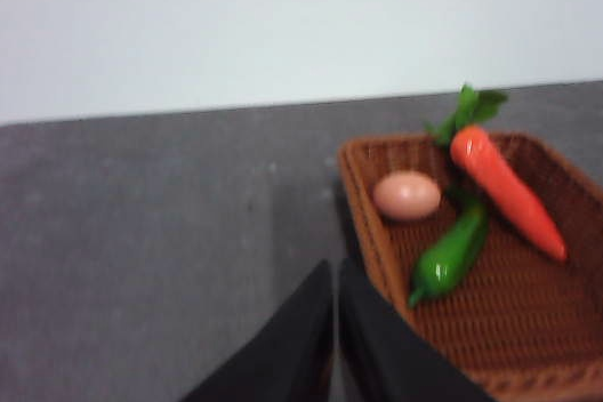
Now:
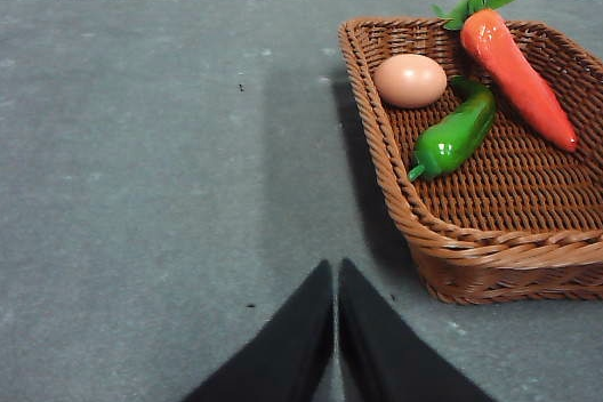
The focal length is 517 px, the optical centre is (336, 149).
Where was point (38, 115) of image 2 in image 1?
[63, 252]
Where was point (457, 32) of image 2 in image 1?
[446, 149]
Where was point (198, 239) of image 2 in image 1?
hidden
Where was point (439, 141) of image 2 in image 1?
[435, 262]
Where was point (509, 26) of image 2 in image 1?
[494, 139]
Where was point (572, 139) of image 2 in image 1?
[562, 251]
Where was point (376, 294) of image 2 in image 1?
on the gripper
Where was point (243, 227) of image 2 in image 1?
hidden
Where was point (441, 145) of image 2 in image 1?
[437, 267]
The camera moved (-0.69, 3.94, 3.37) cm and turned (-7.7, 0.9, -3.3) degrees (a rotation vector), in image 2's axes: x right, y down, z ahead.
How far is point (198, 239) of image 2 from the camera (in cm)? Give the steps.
Same point in image 1: hidden, so can't triangulate
Estimated depth ≈ 30.1 cm
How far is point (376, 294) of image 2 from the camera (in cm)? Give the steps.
Same point in image 1: it moves with the camera, so can't triangulate
Estimated depth ≈ 10.2 cm
